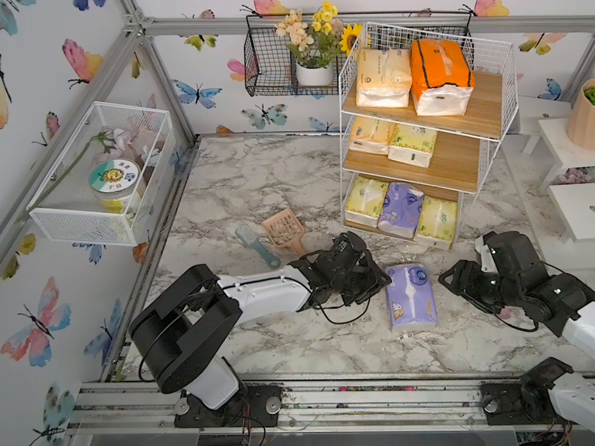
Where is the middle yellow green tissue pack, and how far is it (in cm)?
(407, 144), 79.8 cm
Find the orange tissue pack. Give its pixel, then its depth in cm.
(441, 80), 65.3 cm
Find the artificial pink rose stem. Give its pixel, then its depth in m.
(116, 140), 0.766 m
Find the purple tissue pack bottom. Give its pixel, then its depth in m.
(401, 212), 0.983 m
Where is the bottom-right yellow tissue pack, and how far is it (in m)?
(438, 219), 0.966 m
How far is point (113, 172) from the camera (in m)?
0.670
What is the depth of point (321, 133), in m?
1.269
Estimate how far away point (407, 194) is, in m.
1.020
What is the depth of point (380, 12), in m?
0.909
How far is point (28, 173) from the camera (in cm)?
63.4
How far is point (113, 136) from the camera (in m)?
0.767
